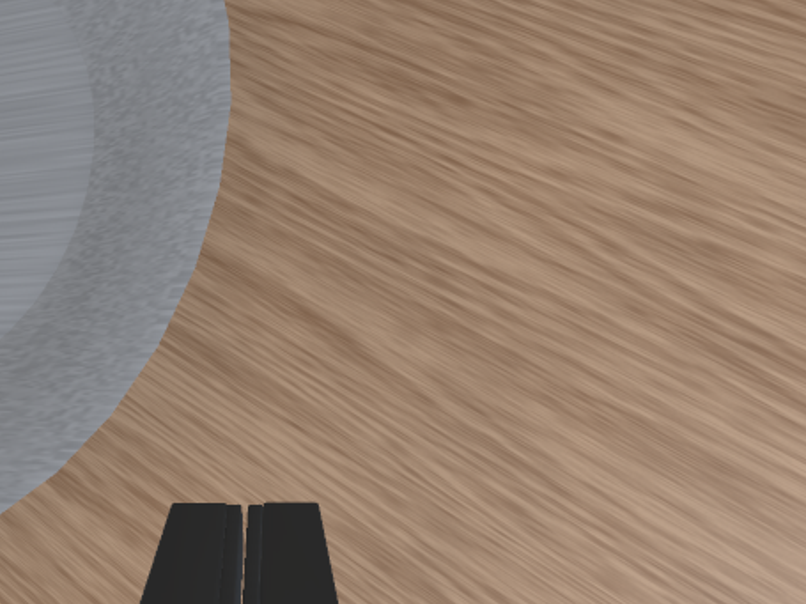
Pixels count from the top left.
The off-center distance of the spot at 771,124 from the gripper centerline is 4 inches right.
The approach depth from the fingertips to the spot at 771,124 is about 4 inches.
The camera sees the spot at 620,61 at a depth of 8 inches.
